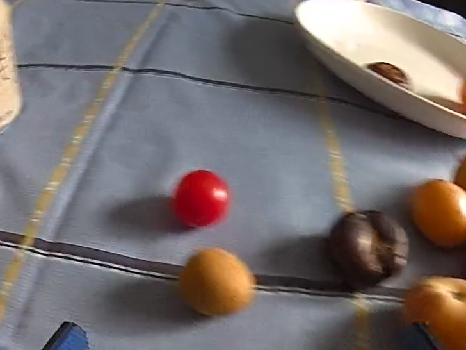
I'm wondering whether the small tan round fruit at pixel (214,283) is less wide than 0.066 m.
yes
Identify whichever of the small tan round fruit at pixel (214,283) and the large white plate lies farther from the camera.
the large white plate
